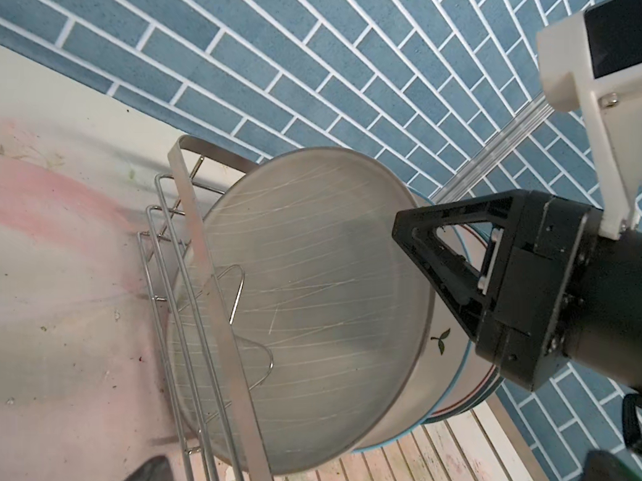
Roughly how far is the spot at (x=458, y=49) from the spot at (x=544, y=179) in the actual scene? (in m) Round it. About 0.32m.
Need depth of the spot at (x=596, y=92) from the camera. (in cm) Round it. About 15cm.
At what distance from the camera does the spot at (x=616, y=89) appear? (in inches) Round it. About 6in.
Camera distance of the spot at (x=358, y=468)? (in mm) About 371mm.
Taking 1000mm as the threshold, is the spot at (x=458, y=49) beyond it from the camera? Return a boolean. False
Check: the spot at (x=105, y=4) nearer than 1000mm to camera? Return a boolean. True
